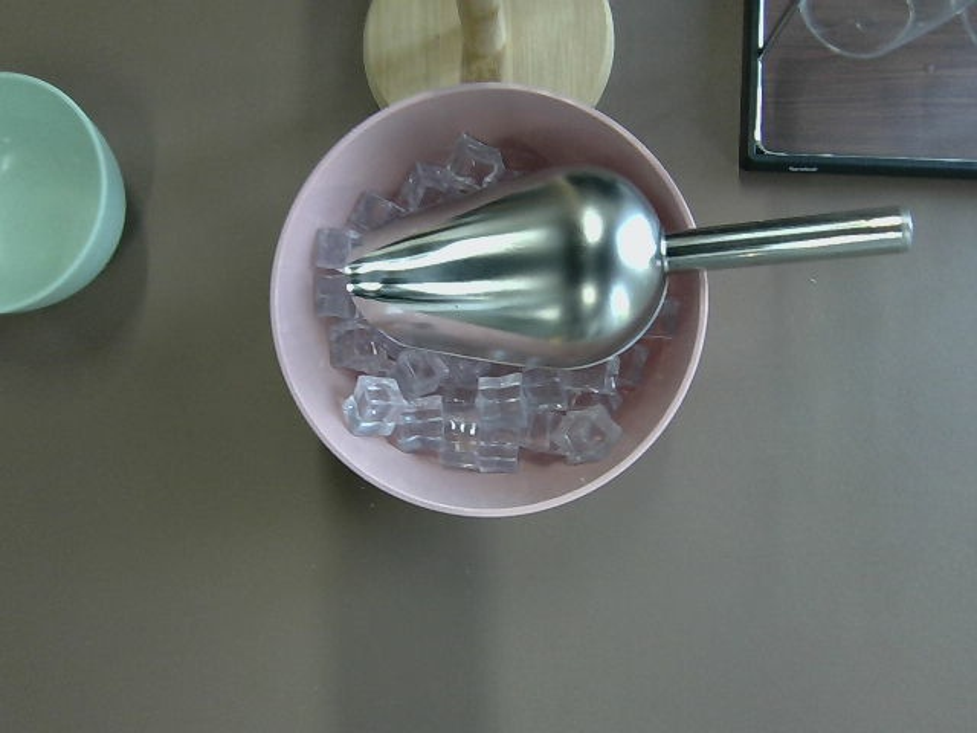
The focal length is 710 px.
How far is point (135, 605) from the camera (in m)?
0.420
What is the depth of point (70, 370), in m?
0.434
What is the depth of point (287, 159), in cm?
43.6
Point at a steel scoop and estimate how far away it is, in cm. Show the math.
Location: (538, 271)
Edges: (601, 170), (651, 321)
Apparent size = sqrt((651 - 601)**2 + (321 - 170)**2) = 159 px
Physical size ~ 7.1 cm
Depth = focal length * physical size / apparent size = 710 * 7.1 / 159 = 31.7 cm
